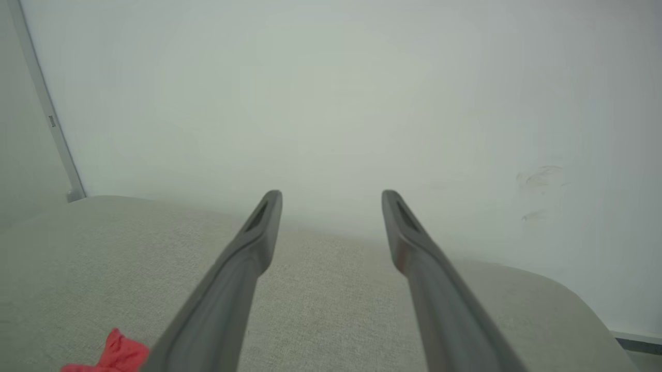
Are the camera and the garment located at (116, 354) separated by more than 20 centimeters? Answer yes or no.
Yes.
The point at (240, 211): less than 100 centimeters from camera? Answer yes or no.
Yes.
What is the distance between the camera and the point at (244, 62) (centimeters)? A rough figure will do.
60 centimeters.
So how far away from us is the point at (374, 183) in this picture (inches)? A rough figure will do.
25 inches.
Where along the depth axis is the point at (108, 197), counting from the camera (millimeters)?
665 millimeters.
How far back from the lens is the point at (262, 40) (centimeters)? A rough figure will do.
58 centimeters.
